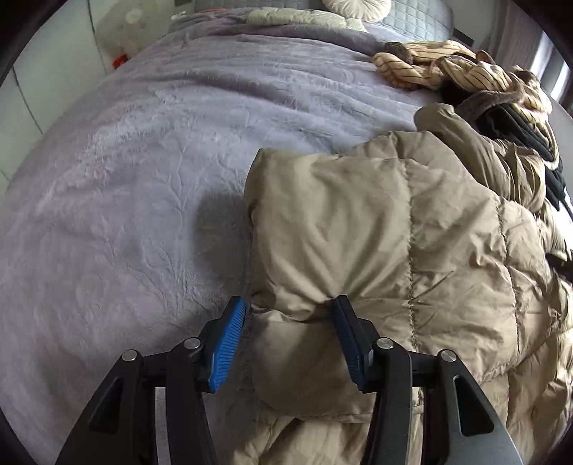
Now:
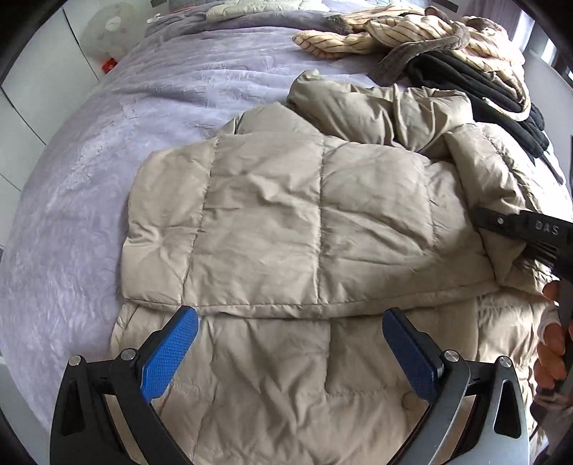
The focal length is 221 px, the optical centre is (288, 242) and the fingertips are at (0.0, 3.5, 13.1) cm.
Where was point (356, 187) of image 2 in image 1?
[523, 247]
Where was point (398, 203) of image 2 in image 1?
[539, 262]
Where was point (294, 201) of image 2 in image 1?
[495, 262]
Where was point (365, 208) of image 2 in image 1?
[529, 267]
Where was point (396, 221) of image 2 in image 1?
[540, 278]
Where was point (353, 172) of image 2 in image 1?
[518, 232]
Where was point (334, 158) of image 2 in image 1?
[505, 215]
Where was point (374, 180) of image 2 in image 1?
[528, 241]
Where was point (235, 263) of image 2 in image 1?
[474, 336]
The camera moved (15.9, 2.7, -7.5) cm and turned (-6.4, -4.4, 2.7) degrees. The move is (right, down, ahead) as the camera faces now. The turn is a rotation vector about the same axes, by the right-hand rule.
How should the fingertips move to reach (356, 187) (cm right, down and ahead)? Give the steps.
Match in image 1: (523, 247)
Lens distortion: too large to triangulate
Depth by eye ≈ 16.3 cm
Right of the camera ≈ 5.3 cm
Down from the camera ≈ -4.3 cm
Offset = (right, down, depth) − fingertips = (5.3, -4.3, 16.3) − (0.0, 3.5, 13.1) = (5.3, -7.8, 3.2) cm
Between the fingers? no
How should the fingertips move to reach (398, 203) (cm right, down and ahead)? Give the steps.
Match in image 1: (539, 262)
Lens distortion: too large to triangulate
Depth by eye ≈ 15.4 cm
Right of the camera ≈ 8.5 cm
Down from the camera ≈ -3.0 cm
Offset = (right, down, depth) − fingertips = (8.5, -3.0, 15.4) − (0.0, 3.5, 13.1) = (8.5, -6.5, 2.3) cm
Between the fingers? no
